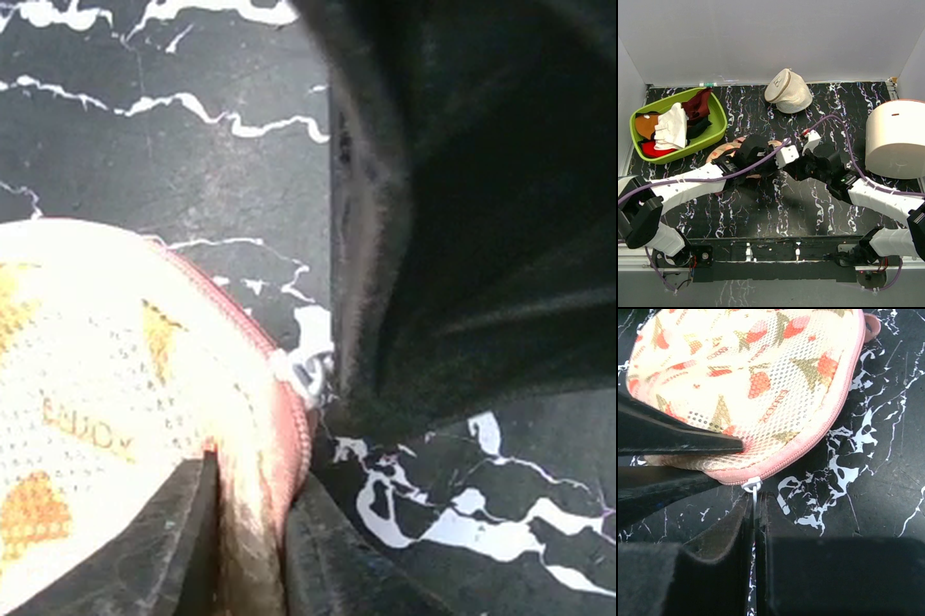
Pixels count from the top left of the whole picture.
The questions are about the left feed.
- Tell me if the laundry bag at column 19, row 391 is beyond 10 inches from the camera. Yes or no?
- no
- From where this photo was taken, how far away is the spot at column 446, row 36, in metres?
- 0.066 metres
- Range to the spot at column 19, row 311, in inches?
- 6.7 inches
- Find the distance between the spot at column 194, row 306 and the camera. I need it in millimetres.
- 148 millimetres
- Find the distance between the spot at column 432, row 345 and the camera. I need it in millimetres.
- 114 millimetres
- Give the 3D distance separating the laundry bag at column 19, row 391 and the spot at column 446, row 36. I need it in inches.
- 5.1 inches
